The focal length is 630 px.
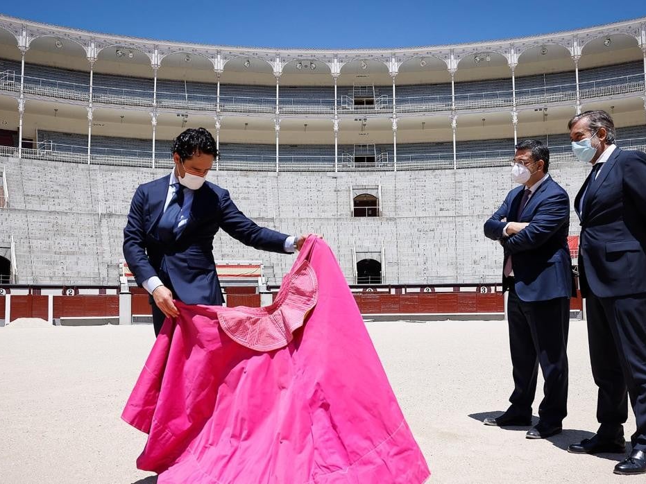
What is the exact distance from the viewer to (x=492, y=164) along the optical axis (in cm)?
2763

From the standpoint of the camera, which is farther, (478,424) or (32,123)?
(32,123)

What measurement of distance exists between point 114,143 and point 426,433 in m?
29.2

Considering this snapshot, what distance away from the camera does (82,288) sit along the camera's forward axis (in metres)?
19.2

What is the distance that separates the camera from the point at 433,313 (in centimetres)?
1888

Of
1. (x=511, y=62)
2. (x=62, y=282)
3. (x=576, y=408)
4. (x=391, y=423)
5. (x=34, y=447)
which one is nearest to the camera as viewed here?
(x=391, y=423)

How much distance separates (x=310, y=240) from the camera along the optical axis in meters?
2.94

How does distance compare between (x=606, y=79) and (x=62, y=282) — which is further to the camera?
(x=606, y=79)

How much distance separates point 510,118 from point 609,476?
27.6 meters

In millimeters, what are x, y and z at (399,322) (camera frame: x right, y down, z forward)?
(2121, 2242, 17289)

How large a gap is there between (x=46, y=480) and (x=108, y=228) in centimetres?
2214

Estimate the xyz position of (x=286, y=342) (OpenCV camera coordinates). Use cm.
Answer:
(-15, 43, 270)

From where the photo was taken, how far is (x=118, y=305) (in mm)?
18010

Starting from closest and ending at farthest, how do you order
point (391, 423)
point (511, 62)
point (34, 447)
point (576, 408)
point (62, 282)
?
point (391, 423) < point (34, 447) < point (576, 408) < point (62, 282) < point (511, 62)

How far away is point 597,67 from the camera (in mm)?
28888

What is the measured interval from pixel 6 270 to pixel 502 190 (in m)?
19.0

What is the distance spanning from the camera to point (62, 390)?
17.5ft

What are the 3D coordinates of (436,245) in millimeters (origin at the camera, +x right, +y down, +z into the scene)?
(4496, 123, 24544)

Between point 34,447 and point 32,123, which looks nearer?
point 34,447

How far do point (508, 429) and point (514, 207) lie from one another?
1389mm

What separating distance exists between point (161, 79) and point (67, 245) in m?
11.3

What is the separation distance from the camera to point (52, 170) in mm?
24796

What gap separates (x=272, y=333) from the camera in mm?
2726
